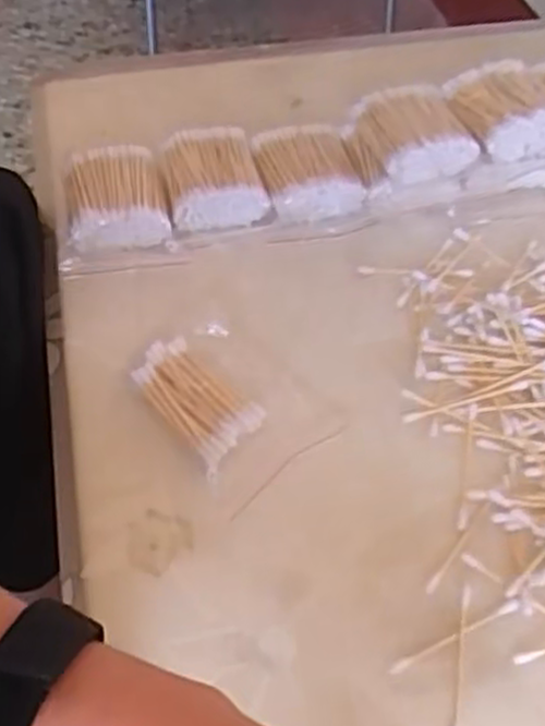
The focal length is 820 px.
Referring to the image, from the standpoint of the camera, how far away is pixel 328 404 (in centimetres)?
44.5

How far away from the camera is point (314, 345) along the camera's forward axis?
46.6cm

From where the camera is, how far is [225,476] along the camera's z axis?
1.341 feet

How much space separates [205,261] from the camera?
1.623 ft

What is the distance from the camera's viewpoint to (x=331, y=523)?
401mm

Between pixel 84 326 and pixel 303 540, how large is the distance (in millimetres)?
172

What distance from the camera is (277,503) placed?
40.2cm

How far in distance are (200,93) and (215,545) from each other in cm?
37.4

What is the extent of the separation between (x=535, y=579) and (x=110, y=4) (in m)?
1.390

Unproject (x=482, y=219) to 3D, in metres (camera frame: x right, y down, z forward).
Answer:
(0.132, -0.092, 0.525)

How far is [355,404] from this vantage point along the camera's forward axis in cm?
44.8

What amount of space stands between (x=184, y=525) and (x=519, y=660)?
0.513 ft

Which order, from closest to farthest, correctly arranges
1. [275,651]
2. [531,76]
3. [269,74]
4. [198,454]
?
[275,651] < [198,454] < [531,76] < [269,74]

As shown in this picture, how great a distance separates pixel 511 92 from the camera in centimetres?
53.1

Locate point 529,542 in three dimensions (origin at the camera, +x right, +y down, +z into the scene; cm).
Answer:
(11.8, 8.2, 40.5)

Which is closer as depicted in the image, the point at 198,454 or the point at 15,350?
the point at 198,454

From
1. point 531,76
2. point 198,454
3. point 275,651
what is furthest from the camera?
point 531,76

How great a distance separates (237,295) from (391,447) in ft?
0.404

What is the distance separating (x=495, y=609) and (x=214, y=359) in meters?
0.176

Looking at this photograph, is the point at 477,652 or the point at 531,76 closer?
the point at 477,652

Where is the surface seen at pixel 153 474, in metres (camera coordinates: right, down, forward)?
(-0.060, 0.055, 0.413)

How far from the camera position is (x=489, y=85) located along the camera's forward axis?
0.534m

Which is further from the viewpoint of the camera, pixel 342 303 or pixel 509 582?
pixel 342 303
